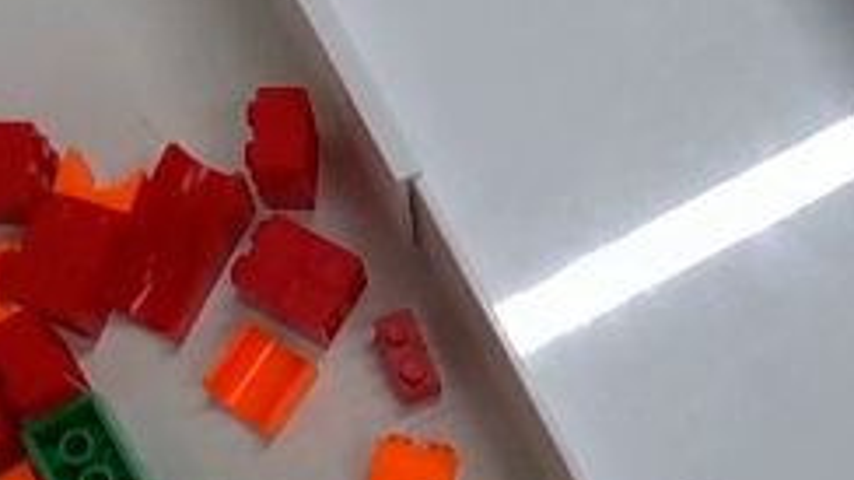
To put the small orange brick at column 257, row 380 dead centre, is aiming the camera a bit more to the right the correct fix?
no
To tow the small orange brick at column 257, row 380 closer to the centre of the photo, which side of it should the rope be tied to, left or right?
right
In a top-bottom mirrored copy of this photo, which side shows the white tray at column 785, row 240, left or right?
right
